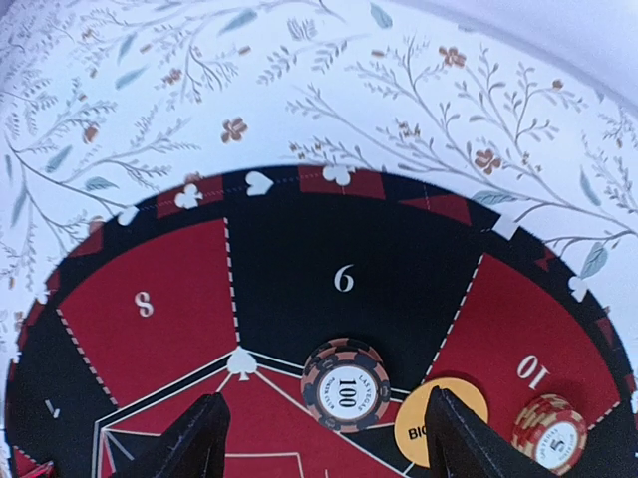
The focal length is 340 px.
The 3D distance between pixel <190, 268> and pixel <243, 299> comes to 34 mm.
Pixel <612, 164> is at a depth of 165 mm.
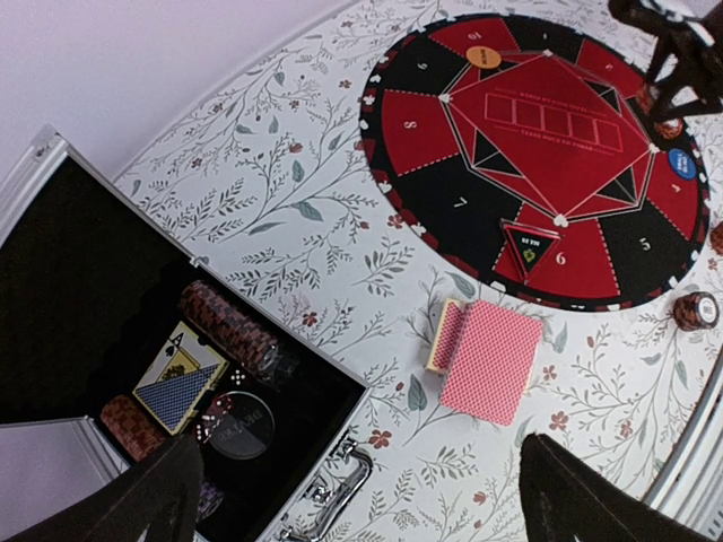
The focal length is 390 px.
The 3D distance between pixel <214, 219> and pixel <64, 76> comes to 252 mm.
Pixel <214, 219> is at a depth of 402 mm.
